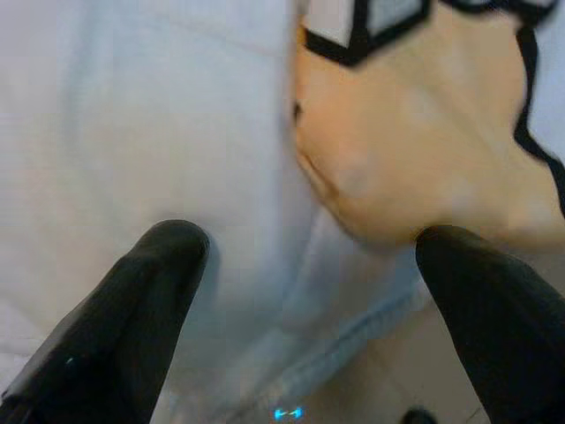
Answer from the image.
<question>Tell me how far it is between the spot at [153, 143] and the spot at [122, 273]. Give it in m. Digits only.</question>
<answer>0.044</answer>
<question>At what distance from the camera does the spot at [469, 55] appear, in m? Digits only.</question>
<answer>0.108</answer>
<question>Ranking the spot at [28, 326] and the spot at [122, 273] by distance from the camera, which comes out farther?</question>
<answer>spot at [28, 326]</answer>
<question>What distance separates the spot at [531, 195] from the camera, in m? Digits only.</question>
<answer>0.111</answer>
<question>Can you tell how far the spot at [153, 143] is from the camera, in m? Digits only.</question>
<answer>0.100</answer>
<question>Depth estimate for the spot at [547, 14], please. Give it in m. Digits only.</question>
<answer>0.116</answer>
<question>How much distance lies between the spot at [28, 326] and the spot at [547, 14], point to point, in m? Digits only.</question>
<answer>0.186</answer>
